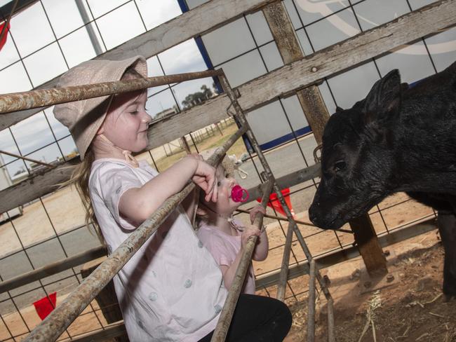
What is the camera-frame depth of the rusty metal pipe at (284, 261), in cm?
203.9
